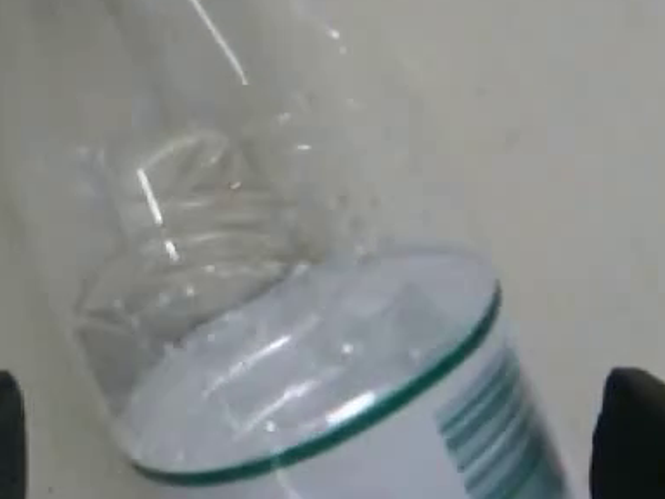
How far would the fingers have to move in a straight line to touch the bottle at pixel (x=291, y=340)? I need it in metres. 0.015m in a straight line.
